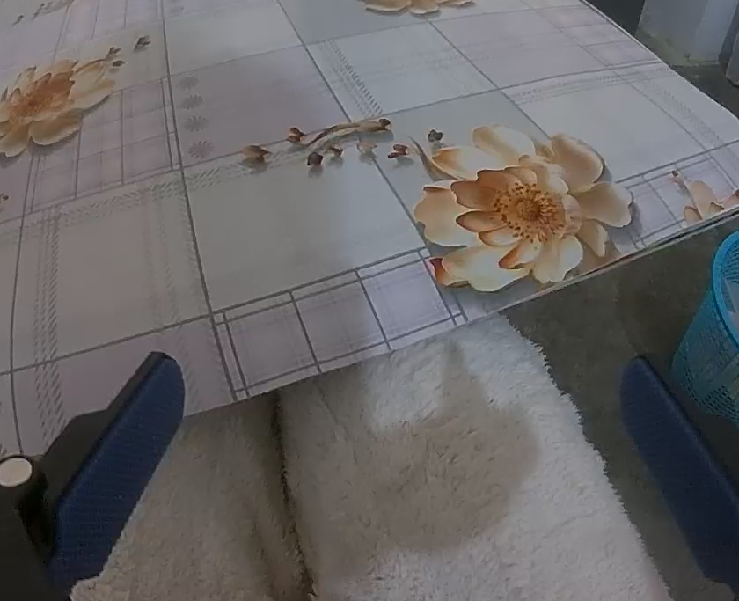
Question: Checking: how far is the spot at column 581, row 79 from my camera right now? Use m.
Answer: Depth: 0.324 m.

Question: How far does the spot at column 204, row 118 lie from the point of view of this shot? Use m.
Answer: Approximately 0.300 m.

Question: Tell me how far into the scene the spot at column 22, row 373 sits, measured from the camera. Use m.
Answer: Estimated at 0.204 m.

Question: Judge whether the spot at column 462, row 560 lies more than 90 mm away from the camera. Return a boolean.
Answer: True

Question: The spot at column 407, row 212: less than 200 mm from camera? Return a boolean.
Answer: False

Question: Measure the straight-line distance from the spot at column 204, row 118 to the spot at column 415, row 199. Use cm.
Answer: ~14.0 cm

